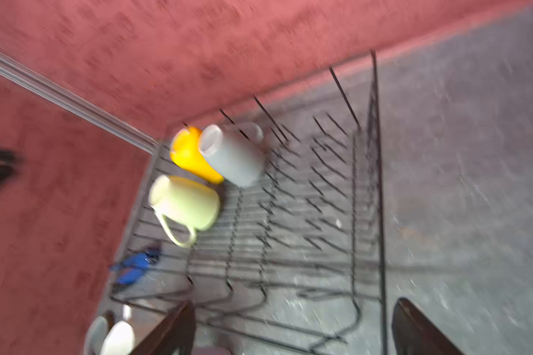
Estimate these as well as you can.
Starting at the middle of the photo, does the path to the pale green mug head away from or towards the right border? away from
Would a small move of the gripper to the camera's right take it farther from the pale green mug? yes
